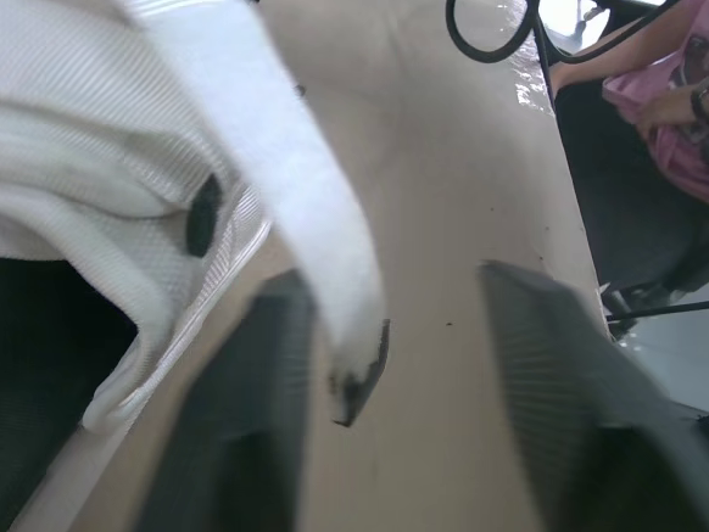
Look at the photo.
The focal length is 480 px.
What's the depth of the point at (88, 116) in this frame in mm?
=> 78
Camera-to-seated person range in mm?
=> 772
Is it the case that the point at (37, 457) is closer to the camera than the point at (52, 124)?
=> No
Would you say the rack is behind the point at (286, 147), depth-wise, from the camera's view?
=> Not in frame
